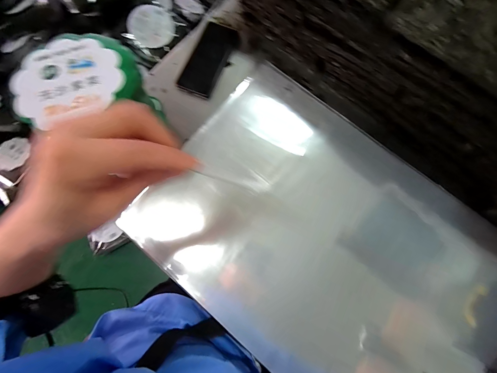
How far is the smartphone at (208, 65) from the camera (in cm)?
51.5
